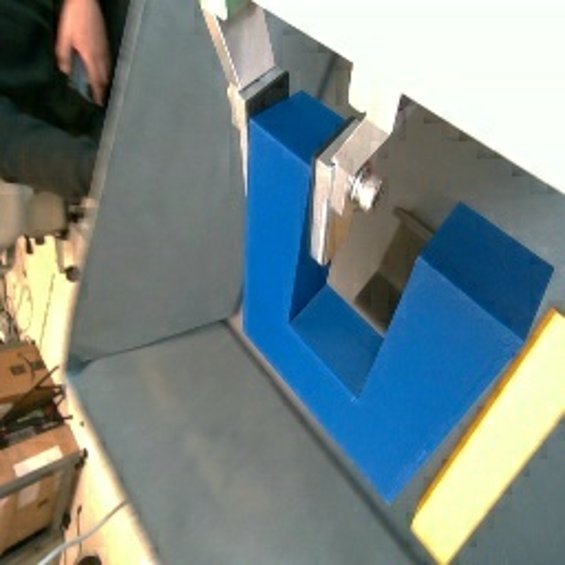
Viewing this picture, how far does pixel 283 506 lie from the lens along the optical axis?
1.311 ft

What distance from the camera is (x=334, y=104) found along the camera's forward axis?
1.332 ft

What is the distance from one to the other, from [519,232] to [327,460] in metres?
0.276

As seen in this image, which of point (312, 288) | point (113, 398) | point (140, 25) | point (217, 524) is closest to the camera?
point (312, 288)

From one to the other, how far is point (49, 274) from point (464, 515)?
277.4cm

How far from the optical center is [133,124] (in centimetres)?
40.5

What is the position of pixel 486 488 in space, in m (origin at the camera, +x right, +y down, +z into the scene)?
(0.187, 0.138, 0.302)

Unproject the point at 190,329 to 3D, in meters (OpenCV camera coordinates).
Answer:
(-0.126, 0.053, 0.510)

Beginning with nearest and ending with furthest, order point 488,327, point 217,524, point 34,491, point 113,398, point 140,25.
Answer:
point 488,327
point 140,25
point 217,524
point 113,398
point 34,491

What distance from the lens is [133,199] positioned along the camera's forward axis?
433 millimetres

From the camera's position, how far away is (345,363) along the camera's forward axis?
0.498 feet

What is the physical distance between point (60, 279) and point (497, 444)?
262.4 centimetres

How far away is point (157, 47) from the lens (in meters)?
0.381

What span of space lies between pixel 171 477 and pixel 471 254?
0.418 meters

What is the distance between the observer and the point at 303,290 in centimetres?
15.5

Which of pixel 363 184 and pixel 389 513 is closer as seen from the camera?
pixel 363 184

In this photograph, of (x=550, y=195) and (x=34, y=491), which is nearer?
(x=550, y=195)

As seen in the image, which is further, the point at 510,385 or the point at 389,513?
the point at 389,513

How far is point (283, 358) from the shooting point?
0.171 meters

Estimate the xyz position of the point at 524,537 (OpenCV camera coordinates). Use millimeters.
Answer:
(232, 179, 320)

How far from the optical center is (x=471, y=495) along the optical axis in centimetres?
30.9

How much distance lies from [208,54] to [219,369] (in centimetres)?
29.9

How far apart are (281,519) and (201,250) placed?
268 mm
